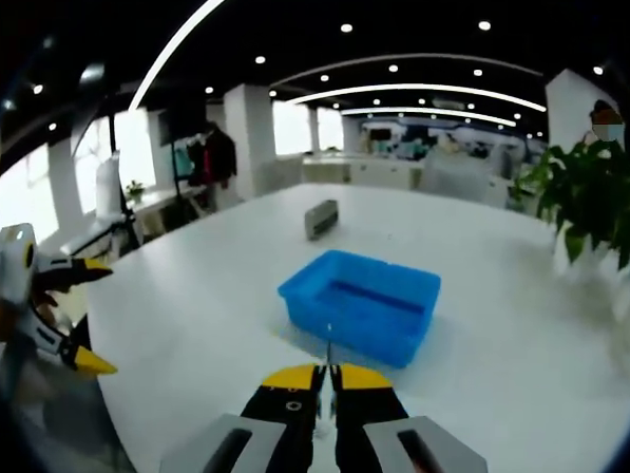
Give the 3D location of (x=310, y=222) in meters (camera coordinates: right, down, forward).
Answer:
(-0.009, -0.031, 0.488)

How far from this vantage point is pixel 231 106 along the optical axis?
363.4cm

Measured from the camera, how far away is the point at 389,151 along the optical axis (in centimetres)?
513.7

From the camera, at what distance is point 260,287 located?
1.147 ft

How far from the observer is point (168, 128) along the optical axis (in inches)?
55.27

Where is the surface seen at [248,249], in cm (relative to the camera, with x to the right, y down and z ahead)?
(-15.1, 2.8, 49.2)

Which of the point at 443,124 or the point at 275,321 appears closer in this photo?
the point at 275,321

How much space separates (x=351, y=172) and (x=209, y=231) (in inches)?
97.20

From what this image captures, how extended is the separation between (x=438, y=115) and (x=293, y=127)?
3602 millimetres

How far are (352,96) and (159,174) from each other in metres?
4.94

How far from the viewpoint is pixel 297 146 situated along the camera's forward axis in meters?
5.41

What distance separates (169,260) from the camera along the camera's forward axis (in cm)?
47.6

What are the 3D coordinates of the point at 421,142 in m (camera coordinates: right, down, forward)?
(2.527, -2.342, 4.634)

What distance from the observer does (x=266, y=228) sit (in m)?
0.61

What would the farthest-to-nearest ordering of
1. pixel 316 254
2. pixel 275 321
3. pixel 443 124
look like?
pixel 443 124, pixel 316 254, pixel 275 321

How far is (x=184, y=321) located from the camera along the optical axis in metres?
0.28

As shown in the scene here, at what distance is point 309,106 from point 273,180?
4.62 meters

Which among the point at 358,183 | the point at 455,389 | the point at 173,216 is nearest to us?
the point at 455,389

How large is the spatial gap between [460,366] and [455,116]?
19.233 feet

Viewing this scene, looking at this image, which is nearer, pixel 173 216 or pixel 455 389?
pixel 455 389

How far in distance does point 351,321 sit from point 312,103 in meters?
6.34

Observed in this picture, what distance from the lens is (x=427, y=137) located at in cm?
454.7

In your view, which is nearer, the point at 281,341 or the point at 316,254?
the point at 281,341
